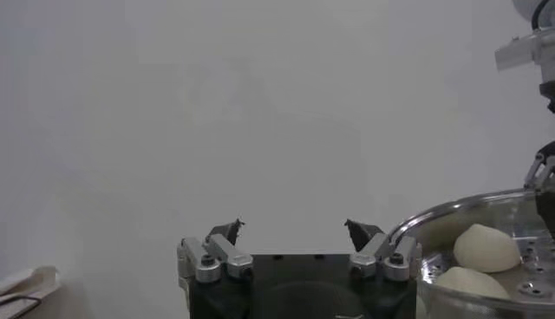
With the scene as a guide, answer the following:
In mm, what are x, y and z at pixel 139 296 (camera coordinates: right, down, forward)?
(-306, 296, 618)

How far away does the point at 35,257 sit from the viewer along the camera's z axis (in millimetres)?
601

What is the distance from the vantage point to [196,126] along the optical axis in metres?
0.608

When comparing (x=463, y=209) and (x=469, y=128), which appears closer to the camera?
(x=463, y=209)

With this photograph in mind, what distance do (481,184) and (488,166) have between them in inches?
1.65

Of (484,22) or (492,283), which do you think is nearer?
(492,283)

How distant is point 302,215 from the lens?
629 millimetres

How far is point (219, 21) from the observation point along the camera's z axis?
23.73 inches

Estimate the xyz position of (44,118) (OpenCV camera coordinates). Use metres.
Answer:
(-0.488, -0.088, 0.588)

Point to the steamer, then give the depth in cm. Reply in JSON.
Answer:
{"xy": [451, 208], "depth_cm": 44.8}

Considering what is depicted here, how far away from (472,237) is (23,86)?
864 millimetres

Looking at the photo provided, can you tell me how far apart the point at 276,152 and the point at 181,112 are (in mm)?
218

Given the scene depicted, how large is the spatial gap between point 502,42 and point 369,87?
1.023ft

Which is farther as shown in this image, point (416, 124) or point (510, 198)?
point (416, 124)

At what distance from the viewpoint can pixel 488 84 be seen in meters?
0.628

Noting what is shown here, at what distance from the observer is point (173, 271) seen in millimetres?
619

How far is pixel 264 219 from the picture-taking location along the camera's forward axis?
2.053 ft

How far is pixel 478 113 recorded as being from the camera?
631 millimetres
